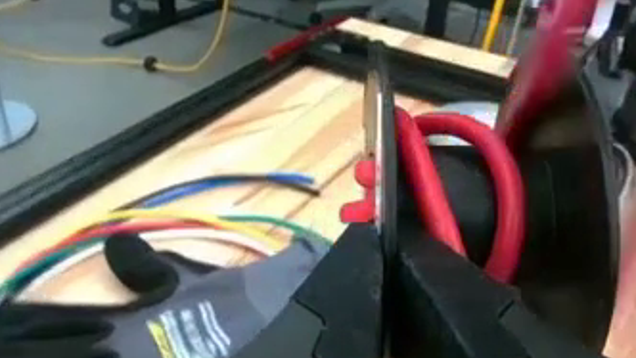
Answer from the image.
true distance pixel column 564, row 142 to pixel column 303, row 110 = 52.5 cm
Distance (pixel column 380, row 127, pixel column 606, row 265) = 4.5 cm
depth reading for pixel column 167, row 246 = 44.5 cm
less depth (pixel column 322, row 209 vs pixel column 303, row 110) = Pixel column 322, row 209
